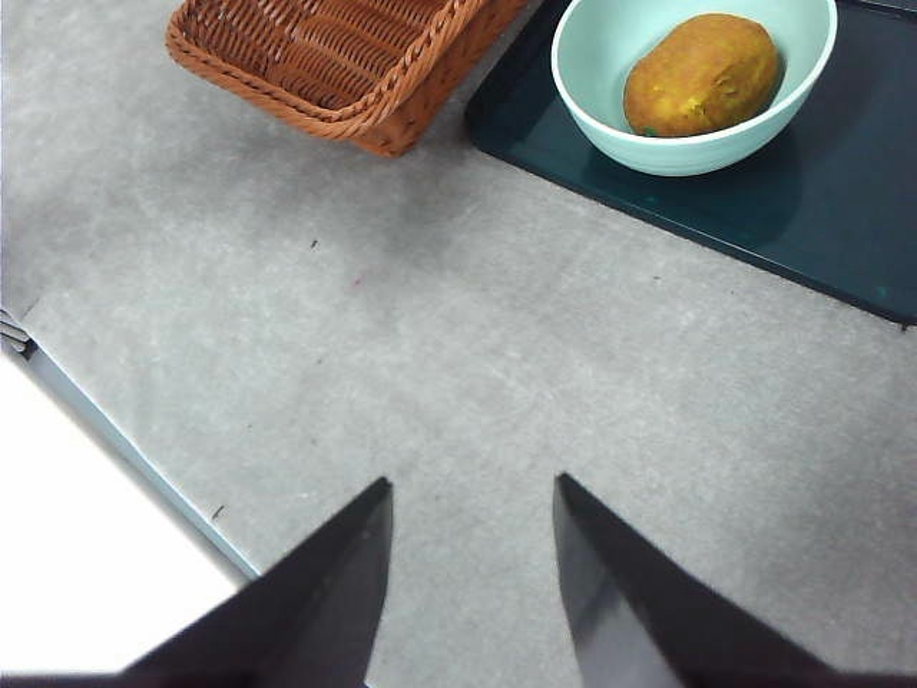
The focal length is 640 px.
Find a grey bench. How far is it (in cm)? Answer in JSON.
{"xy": [431, 373], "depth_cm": 32.6}
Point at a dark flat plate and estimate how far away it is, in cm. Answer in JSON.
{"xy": [803, 215], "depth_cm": 29.8}
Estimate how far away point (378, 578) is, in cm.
10.8
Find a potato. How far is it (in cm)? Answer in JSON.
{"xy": [702, 75], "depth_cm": 28.8}
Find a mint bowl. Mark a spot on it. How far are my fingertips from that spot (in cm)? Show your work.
Where the fingertips would meet: pixel (475, 497), depth: about 12.3 cm
Mint bowl: pixel (687, 148), depth: about 27.0 cm
Ahead = object depth - fingertip depth = 27.0 - 12.3 = 14.7 cm
Right of the fingertips: about 8.9 cm
Down from the fingertips: about -11.0 cm
Straight-line distance = sqrt(ahead^2 + right^2 + down^2) = sqrt(14.7^2 + 8.9^2 + (-11.0)^2) = 20.4 cm
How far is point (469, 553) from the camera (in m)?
0.29
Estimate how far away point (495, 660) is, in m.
0.27
